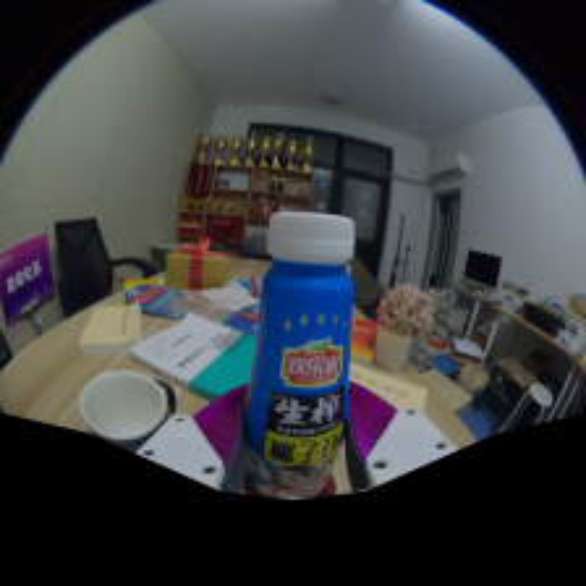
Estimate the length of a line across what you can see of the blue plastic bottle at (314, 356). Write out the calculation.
Physical span ≈ 4.1 cm
Opposite edges: (255, 350), (348, 360)
Apparent span = √((348 − 255)² + (360 − 350)²) = 94 px
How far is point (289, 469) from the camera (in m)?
0.091
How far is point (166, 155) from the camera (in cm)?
201.1
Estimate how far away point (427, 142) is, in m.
2.854
